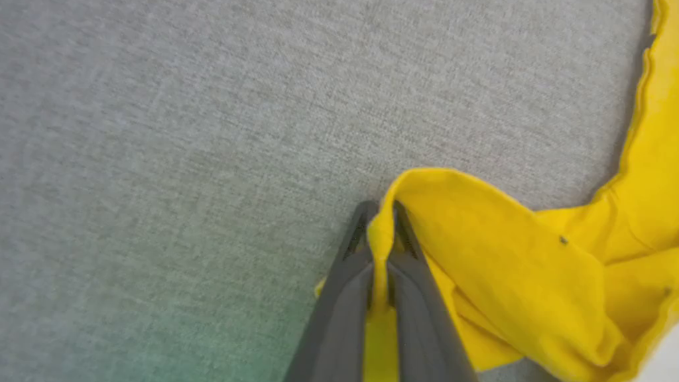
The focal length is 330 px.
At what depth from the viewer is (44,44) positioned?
94 millimetres

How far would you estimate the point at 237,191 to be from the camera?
95 mm

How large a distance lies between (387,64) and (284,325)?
8.6cm

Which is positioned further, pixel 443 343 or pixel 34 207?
pixel 34 207

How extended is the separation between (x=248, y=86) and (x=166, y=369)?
0.082 m

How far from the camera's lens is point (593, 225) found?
10.0cm

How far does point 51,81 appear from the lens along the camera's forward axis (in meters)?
0.093

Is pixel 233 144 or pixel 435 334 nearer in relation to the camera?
pixel 435 334

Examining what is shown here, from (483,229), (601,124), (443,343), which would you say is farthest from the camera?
(601,124)

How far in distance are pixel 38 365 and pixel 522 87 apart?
168 millimetres

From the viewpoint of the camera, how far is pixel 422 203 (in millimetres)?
94

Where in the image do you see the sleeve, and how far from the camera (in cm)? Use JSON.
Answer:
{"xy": [494, 253], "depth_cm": 8.7}

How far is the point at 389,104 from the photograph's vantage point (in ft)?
0.339

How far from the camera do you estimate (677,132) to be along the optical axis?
113mm

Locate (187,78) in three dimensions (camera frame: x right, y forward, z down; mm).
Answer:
(-44, 97, -33)

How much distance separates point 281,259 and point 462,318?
0.056 meters

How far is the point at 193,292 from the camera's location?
9.2cm

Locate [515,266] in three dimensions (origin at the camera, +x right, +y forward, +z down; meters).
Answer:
(0.048, 0.085, 0.021)
